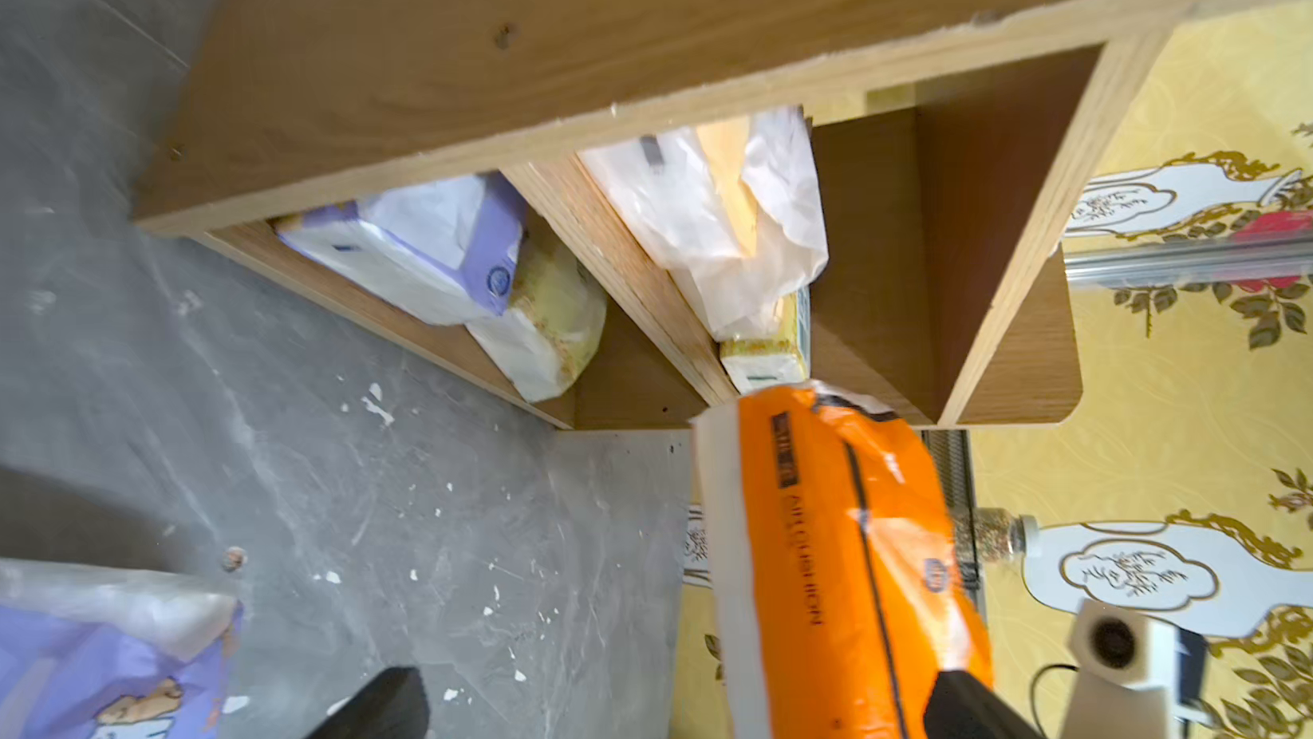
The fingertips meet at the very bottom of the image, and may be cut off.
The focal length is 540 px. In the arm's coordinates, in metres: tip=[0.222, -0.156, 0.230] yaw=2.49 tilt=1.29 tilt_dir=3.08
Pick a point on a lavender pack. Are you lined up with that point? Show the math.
Lavender pack: pixel (429, 249)
Where the gripper would land if it went straight down: (82, 606)
Gap right in the picture ≈ 0.091 m
Gap up in the picture ≈ 0.127 m
Picture right, in the arm's axes = (cos(yaw), sin(yaw)) = (cos(2.49), sin(2.49)) = (-0.795, 0.606)
Picture up, in the arm's axes = (-sin(yaw), cos(yaw)) = (-0.606, -0.795)
Move = gap right · picture right + gap up · picture up = 0.091 · (-0.795, 0.606) + 0.127 · (-0.606, -0.795) = (-0.149, -0.046) m
Target = tip + move = (0.222, -0.156) + (-0.149, -0.046) = (0.073, -0.202) m
Distance to move = √((-0.149)² + (-0.046)²) = 0.156 m
Lined up (within 0.02 m)? 0.156 ≥ 0.02, so no
